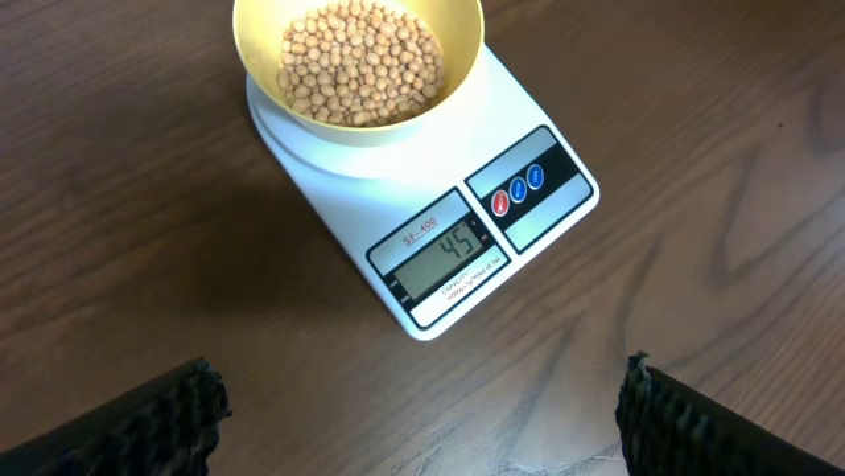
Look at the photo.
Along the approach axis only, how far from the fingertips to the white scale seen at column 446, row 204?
16.1 cm
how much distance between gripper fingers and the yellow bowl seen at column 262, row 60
18.4 cm
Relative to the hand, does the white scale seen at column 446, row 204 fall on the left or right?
right
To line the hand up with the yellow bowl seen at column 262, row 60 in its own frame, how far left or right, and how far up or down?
8.0 cm to the left; 5.9 cm up
